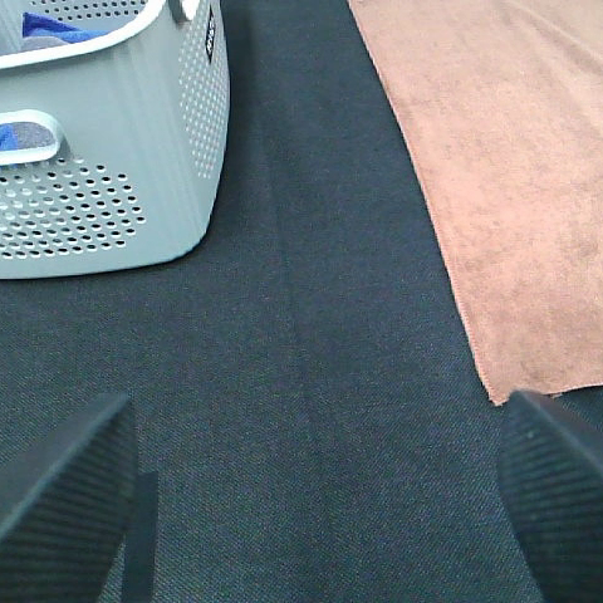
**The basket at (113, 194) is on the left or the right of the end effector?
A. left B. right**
A.

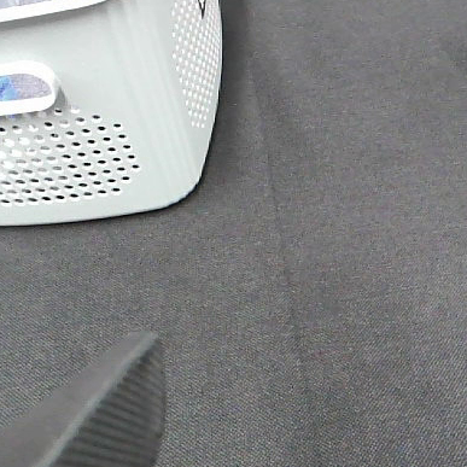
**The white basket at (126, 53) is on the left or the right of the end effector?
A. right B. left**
B.

